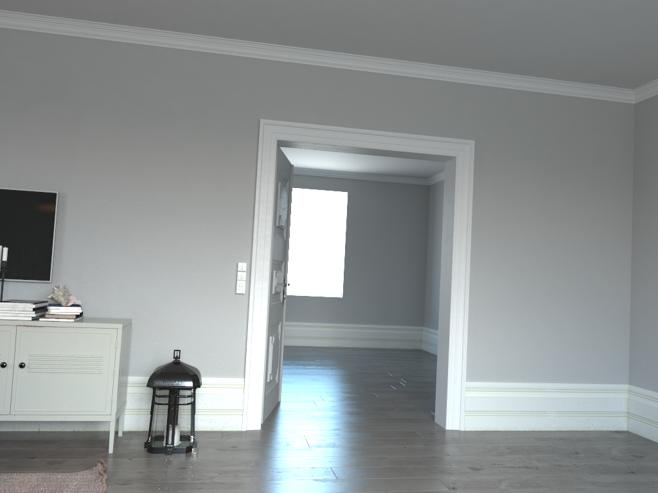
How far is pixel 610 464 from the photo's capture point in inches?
142

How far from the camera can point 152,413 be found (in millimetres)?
3480

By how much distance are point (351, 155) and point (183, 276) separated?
4.22 metres

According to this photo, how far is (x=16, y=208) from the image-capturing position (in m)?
3.75

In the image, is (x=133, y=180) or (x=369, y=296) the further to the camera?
(x=369, y=296)

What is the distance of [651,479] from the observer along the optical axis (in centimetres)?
338

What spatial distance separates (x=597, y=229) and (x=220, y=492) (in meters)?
3.49

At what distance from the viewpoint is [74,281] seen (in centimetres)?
383

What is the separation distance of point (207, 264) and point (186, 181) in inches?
23.6

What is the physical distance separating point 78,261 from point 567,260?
365 cm

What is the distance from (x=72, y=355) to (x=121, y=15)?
2196 millimetres

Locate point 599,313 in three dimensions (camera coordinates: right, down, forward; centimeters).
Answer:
(216, 57, 456)

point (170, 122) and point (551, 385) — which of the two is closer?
point (170, 122)

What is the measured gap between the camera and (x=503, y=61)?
4.19m

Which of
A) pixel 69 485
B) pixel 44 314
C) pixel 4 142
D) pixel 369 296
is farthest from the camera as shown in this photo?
pixel 369 296

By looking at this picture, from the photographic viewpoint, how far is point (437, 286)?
8710mm

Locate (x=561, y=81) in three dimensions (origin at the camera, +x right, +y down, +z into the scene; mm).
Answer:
(1837, -1274, 4507)

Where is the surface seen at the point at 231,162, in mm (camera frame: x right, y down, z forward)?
(-695, -572, 4066)

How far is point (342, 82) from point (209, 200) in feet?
4.33

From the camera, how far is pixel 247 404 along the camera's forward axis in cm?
397

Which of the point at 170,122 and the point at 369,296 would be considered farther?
the point at 369,296

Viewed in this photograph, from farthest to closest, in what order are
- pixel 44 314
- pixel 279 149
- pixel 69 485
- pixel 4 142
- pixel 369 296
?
pixel 369 296
pixel 279 149
pixel 4 142
pixel 44 314
pixel 69 485

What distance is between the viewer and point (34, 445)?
3.42 meters
